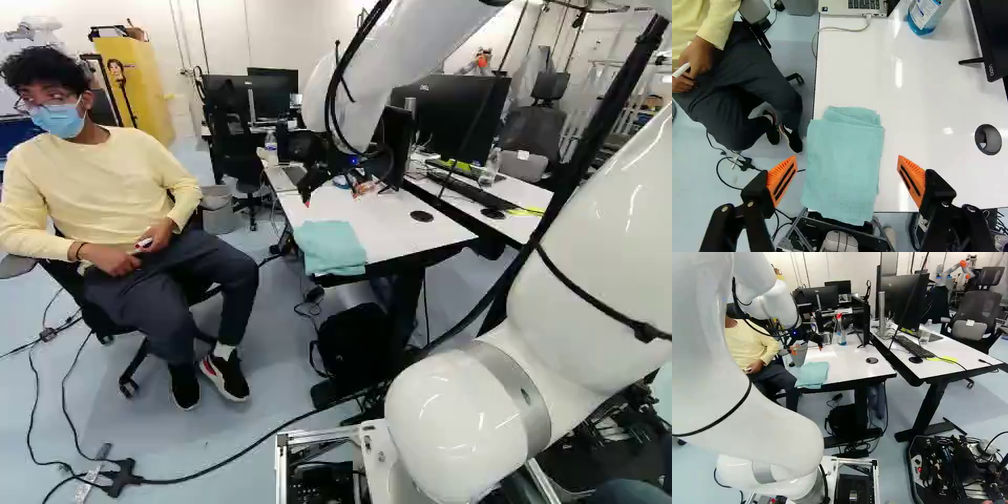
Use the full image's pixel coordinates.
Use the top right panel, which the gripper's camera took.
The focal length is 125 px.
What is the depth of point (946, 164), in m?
0.34
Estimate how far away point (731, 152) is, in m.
1.07
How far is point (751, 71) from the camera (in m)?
0.53
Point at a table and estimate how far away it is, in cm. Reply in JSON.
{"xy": [924, 110], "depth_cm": 35.9}
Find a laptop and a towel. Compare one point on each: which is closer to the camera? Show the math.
Laptop: pixel (850, 7), depth ≈ 39.5 cm
Towel: pixel (842, 163), depth ≈ 31.3 cm
Comparison: 31.3 < 39.5
Closer: towel
